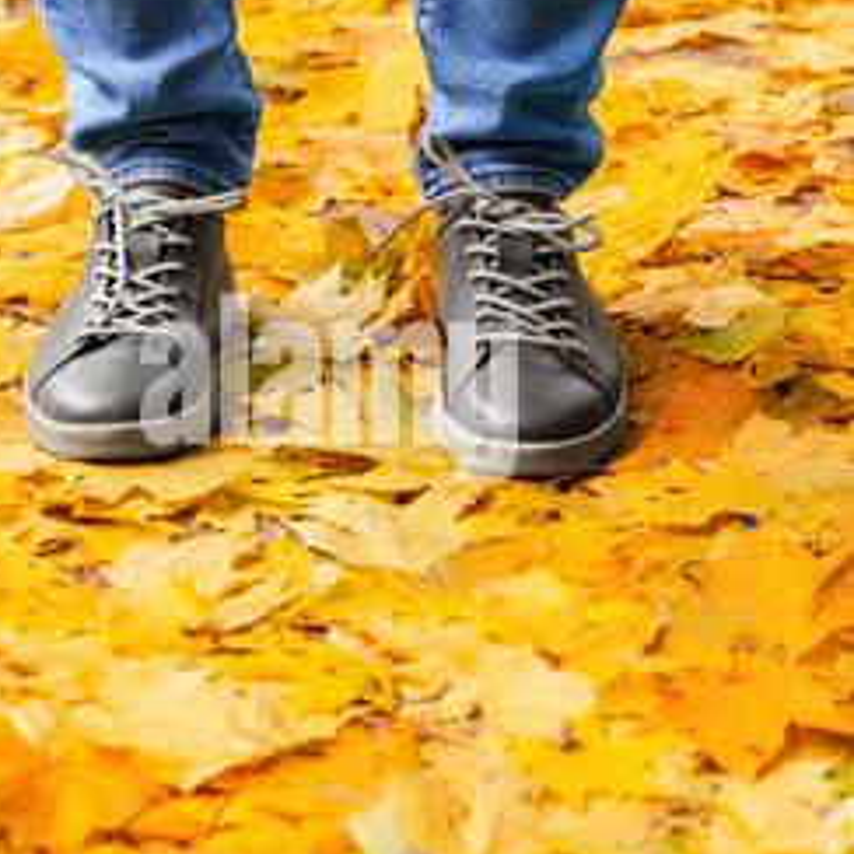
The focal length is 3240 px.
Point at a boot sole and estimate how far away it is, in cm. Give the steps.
Pixel: (138, 432)
Edges: (43, 449), (222, 404)
Span in the image = sqrt((222 - 43)**2 + (449 - 404)**2) = 185 px
True span ~ 10.3 cm
Distance from the camera = focal length * true span / span in the image = 3240 * 10.3 / 185 = 180.4 cm
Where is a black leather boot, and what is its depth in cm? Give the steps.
Pixel: (523, 337)
Edges: (449, 152), (551, 474)
Span in the image = sqrt((551 - 449)**2 + (474 - 152)**2) = 338 px
True span ~ 18.9 cm
Distance from the camera = focal length * true span / span in the image = 3240 * 18.9 / 338 = 181.2 cm
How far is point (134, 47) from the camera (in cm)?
181.7
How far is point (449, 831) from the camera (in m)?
1.519
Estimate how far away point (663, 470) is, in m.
1.786
